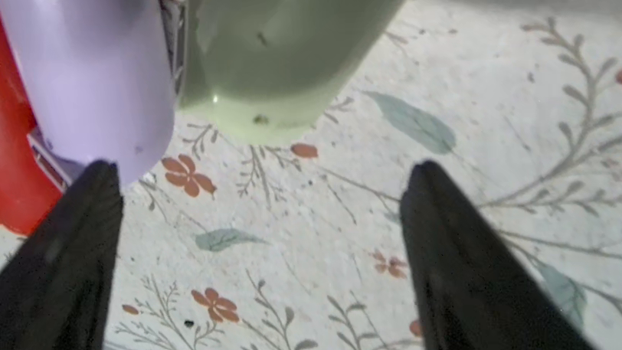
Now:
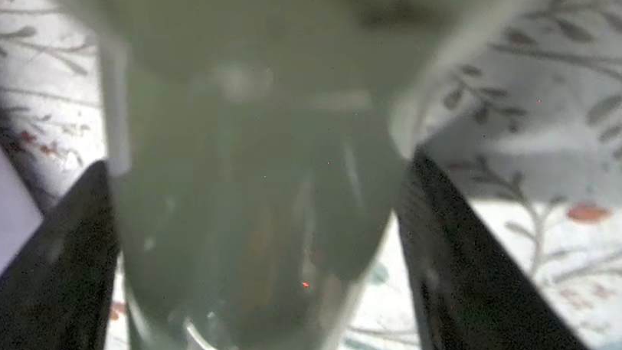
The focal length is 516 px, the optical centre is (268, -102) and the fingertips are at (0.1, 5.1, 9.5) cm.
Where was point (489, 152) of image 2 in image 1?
[557, 13]
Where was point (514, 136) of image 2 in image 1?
out of view
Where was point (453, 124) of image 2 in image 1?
out of view
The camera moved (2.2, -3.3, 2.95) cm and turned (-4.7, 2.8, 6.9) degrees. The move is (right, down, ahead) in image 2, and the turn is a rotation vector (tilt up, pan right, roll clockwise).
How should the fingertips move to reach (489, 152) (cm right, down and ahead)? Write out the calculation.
Match in image 1: (557, 13)
Lens distortion: small
With the camera's turn undone = (557, 13) rotated by (4.7, -2.8, -6.9) degrees = (530, -66)
Disparity in y = -66 - 152 = -218 px
Pixels from centre = -66 - (-102) = 36 px
Depth = (focal length * move down - pixels from centre * move ahead) / disparity = (516 * (-3.3) - 36 * 2.95) / (-218) = (-1702.8 - 106.2) / (-218) = -1809 / (-218) = 8.3 cm
Right of the camera: about 3.6 cm
Down from the camera: about 3.8 cm
From the fingertips = (right, down, depth) - fingertips = (3.6, 3.8, 8.3) - (0.1, 5.1, 9.5) = (3.5, -1.3, -1.2) cm
Between the fingers? maybe
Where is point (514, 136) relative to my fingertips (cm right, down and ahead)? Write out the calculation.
Match in image 1: out of view, so can't triangulate
Depth by eye: about 8.3 cm
Right of the camera: about 4.0 cm
Down from the camera: about 3.6 cm
From the fingertips = (right, down, depth) - fingertips = (4.0, 3.6, 8.3) - (0.1, 5.1, 9.5) = (3.9, -1.5, -1.2) cm
Between the fingers? no
